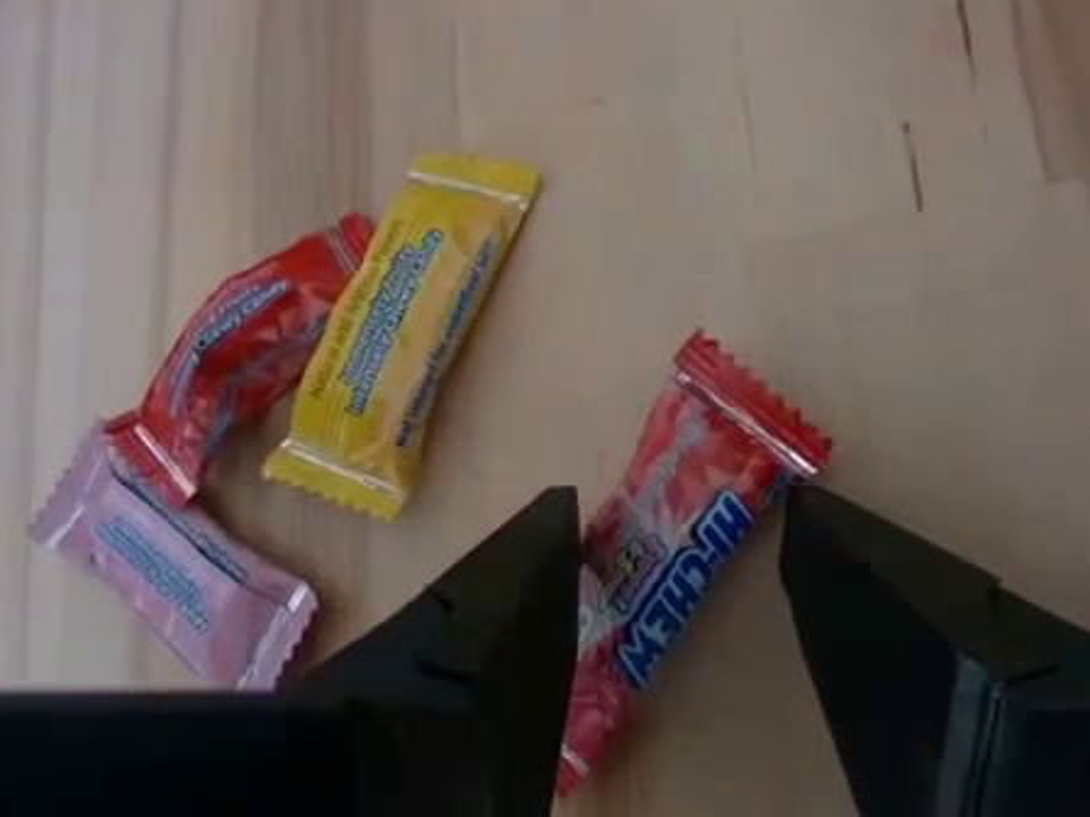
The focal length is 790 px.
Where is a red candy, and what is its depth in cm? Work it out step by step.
Pixel: (237, 362)
Opposite edges: (132, 471), (364, 217)
Size in pixels = √((364 − 132)² + (471 − 217)²) = 344 px
True size ≈ 5.6 cm
Depth = focal length × true size / size in pixels = 790 × 5.6 / 344 = 12.9 cm
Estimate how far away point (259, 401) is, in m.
0.130
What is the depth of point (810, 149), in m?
0.107
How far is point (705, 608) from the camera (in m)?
0.103
